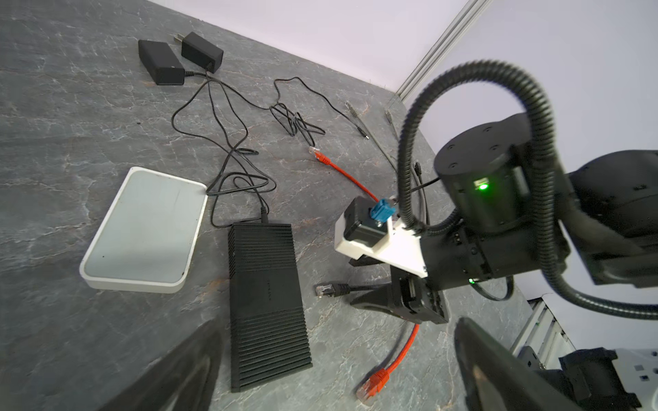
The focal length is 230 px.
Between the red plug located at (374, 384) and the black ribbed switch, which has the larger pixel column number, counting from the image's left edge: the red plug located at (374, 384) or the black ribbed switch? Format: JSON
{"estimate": "the red plug"}
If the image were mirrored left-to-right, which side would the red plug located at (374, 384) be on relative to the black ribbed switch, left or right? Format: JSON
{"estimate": "left"}
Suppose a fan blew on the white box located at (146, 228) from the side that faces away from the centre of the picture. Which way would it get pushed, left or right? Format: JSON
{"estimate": "right"}
